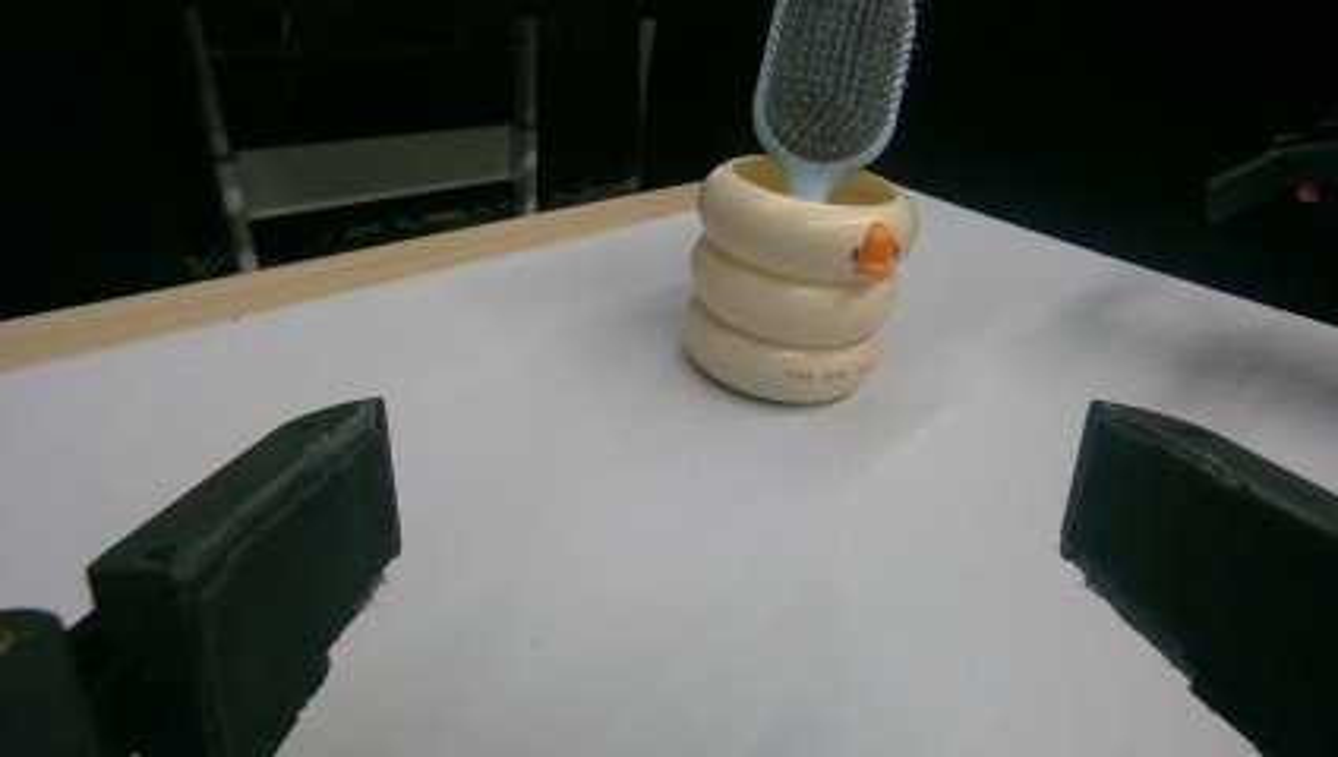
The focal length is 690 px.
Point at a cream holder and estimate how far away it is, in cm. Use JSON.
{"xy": [796, 260], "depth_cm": 29.1}
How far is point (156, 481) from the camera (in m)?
0.241
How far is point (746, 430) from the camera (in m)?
0.314
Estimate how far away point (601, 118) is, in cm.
248.6
